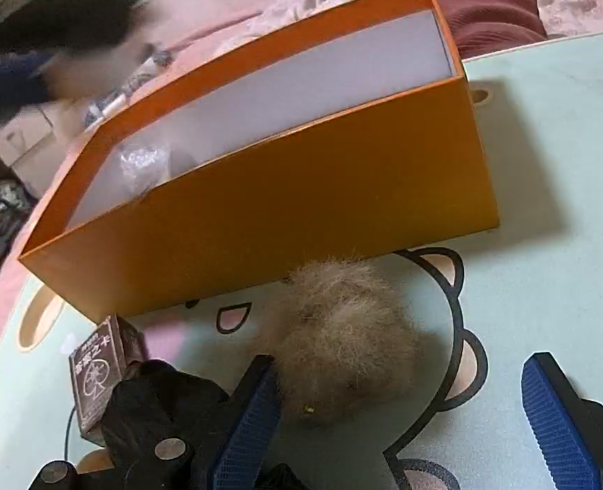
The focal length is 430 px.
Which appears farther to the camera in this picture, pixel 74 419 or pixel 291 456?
pixel 74 419

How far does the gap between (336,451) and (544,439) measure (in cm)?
6.7

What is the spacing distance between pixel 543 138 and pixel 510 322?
0.10m

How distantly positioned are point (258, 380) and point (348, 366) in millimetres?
27

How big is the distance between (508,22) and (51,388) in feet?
1.39

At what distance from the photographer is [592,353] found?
105 mm

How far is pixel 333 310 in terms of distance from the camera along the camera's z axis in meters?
0.13

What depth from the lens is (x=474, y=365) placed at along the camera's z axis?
0.12 metres

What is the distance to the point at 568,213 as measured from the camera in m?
0.14

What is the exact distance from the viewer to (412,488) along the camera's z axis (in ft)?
0.36

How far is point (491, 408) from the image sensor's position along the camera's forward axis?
11.2 centimetres

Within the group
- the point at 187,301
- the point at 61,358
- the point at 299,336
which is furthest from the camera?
the point at 61,358

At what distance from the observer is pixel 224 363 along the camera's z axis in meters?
0.18

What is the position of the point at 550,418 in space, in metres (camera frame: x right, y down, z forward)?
(0.056, 0.041, 0.083)

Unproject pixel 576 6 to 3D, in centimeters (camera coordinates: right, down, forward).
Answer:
(38.4, -36.4, 47.3)

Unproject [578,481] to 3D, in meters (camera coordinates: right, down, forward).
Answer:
(0.051, 0.047, 0.062)

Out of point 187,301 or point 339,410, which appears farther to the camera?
point 187,301

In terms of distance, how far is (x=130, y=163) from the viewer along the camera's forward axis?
0.30m

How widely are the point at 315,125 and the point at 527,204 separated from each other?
0.09m

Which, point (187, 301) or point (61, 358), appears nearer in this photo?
point (187, 301)

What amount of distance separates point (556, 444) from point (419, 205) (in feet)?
0.31

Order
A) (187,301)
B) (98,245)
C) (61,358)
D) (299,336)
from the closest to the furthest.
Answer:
(299,336) < (98,245) < (187,301) < (61,358)

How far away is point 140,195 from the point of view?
0.530ft
